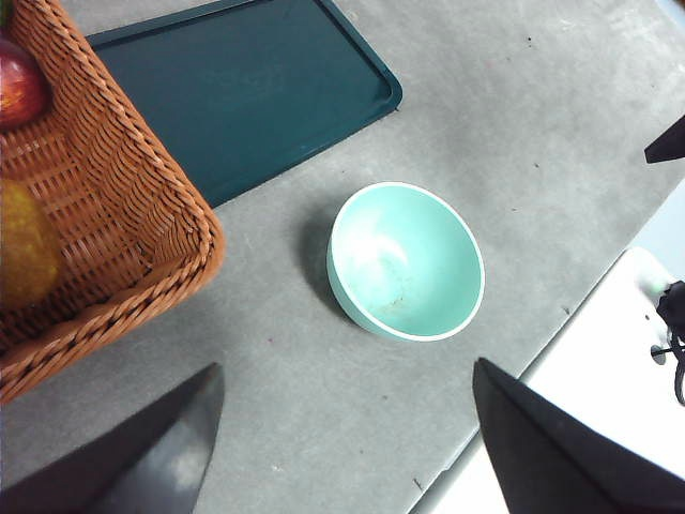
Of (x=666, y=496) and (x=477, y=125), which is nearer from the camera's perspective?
(x=666, y=496)

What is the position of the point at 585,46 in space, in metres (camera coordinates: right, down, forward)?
(0.316, -0.284, 0.657)

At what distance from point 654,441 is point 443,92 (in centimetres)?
38.4

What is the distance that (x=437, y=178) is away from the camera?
1.504 ft

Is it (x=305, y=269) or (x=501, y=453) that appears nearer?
(x=501, y=453)

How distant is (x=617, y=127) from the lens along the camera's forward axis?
60.7 centimetres

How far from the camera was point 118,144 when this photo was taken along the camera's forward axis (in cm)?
29.8

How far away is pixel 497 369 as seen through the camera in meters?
0.113

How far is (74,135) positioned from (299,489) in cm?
27.0

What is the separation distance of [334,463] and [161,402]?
9.72 inches

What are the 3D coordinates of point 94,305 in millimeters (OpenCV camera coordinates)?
(-151, 28, 287)

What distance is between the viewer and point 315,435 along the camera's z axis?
1.060ft

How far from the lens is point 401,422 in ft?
1.147

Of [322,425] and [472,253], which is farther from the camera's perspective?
[472,253]

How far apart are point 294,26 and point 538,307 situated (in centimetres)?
34.6

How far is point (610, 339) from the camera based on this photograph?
45.7 cm

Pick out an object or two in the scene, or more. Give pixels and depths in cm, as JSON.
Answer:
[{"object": "bowl", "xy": [405, 261], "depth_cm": 40.4}, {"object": "basket", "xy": [97, 225], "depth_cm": 31.4}, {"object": "flat dark tray", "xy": [245, 90], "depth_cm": 40.8}]

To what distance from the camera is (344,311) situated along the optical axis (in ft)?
1.209
